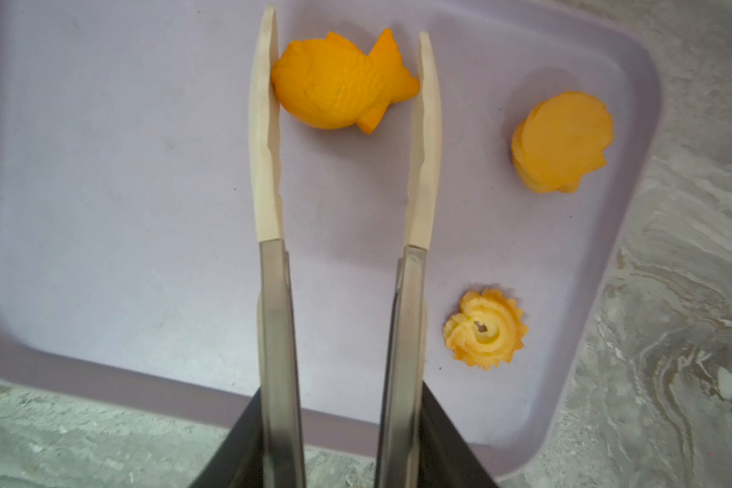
Q1. How far in front of the tool tip does the tray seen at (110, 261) sit along the approach axis, ignoring sideways offset?
A1. Approximately 5.9 cm.

Q2. The tray is the target. How far do I shift sideways and vertically to align?
A2. The move is 12.4 cm left and 1.4 cm up.

